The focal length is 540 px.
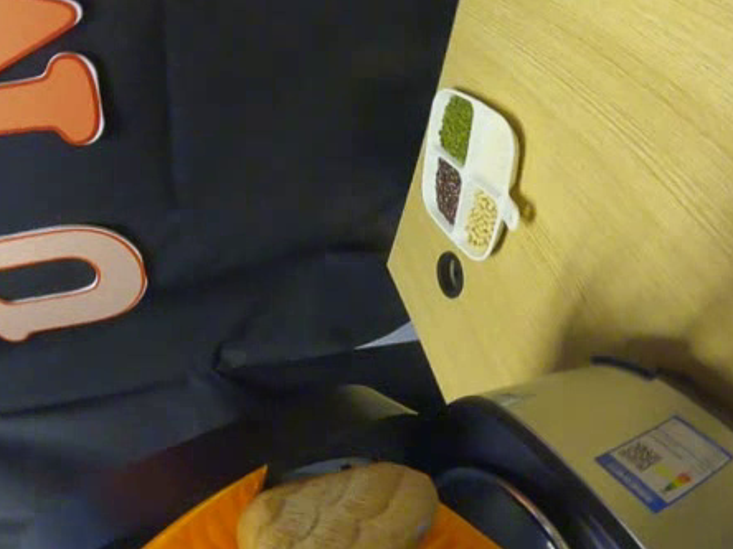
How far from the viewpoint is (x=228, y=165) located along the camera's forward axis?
63.7cm

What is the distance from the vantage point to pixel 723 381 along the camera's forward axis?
0.894 ft

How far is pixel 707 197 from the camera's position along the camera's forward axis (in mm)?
275

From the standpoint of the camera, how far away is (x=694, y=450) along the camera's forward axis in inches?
7.46

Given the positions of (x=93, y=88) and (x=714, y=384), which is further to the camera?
(x=93, y=88)

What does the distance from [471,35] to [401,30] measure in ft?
0.285

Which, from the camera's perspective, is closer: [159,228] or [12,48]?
[12,48]

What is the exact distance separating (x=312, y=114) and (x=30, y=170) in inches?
13.82

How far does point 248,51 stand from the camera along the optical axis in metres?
0.514

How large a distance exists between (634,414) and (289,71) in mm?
518

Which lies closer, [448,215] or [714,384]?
[714,384]

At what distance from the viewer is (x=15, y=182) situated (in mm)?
518

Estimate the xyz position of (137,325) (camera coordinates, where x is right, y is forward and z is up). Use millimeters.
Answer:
(-376, 822, -102)

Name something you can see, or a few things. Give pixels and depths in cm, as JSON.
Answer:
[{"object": "wooden spoon", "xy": [335, 534], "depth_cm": 9.5}, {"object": "small divided dish", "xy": [472, 170], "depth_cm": 53.2}]

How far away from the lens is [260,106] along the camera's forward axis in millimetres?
580

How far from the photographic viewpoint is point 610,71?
0.331 m

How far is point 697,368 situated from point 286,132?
53.2 centimetres

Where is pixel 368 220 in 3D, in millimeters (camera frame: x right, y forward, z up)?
(5, 829, 96)
